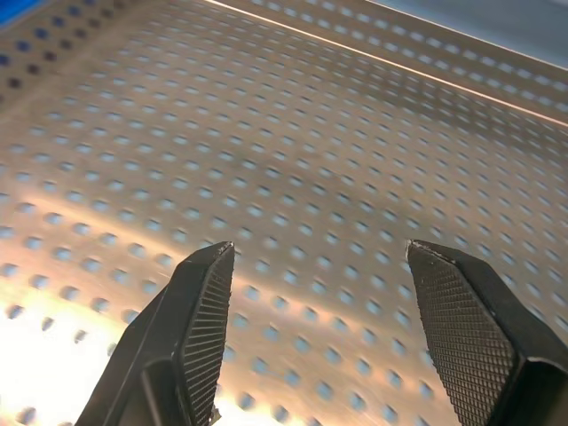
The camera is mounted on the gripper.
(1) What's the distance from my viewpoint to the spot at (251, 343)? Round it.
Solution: The spot at (251, 343) sits about 20 cm away.
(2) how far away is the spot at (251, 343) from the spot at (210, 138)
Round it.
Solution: Just about 16 cm.
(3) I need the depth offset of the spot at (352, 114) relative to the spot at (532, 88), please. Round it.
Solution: I'd say -5 cm.
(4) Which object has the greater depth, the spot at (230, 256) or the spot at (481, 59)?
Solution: It would be the spot at (481, 59).
